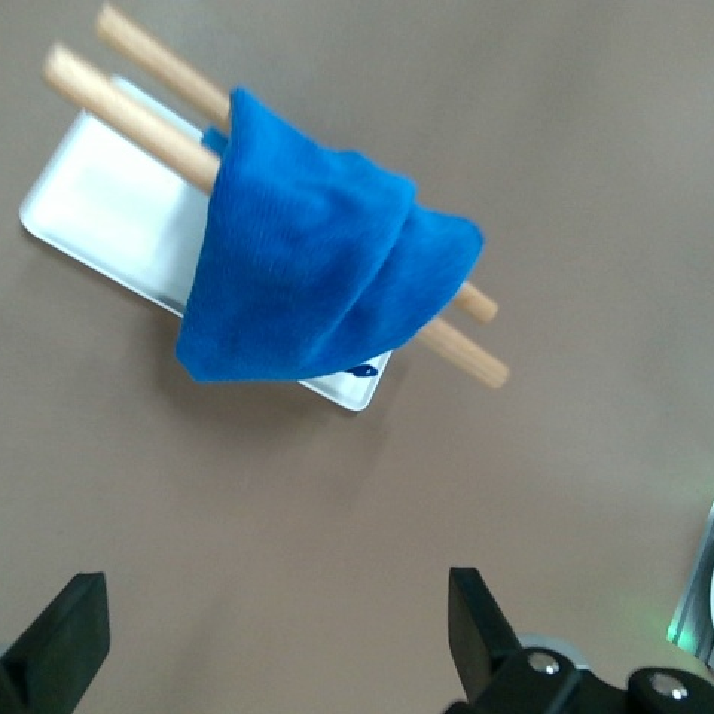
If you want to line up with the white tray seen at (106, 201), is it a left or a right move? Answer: left
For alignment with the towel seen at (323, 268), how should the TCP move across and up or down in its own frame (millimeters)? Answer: 13 millimeters to the right; 94 millimeters up
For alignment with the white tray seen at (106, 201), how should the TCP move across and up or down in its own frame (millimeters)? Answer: 111 millimeters to the left; 140 millimeters up
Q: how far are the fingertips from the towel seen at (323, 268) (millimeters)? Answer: 123 millimeters
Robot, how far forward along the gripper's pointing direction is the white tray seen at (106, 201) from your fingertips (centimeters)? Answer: 17.7 centimeters
